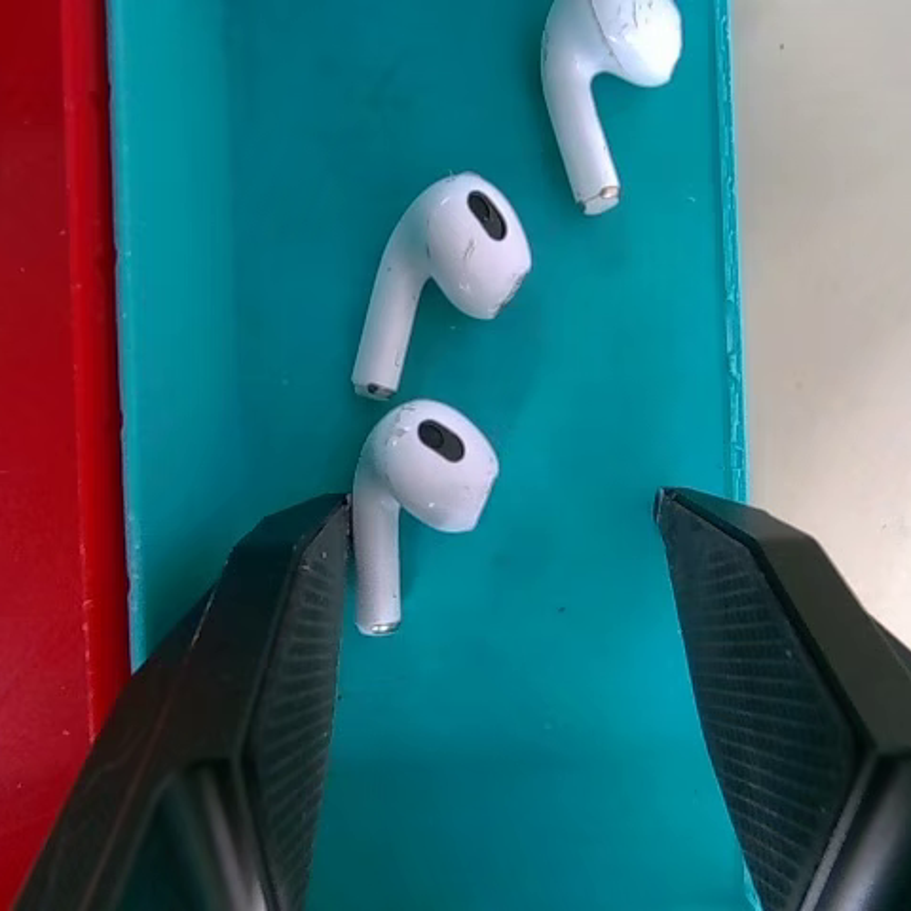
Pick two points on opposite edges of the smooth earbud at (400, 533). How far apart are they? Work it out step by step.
Actual size ≈ 3.4 cm
Opposite edges: (362, 630), (451, 408)
Apparent size = sqrt((451 - 362)^2 + (630 - 408)^2) = 239 px
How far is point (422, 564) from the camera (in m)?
0.110
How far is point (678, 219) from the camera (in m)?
0.112
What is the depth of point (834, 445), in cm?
12.1
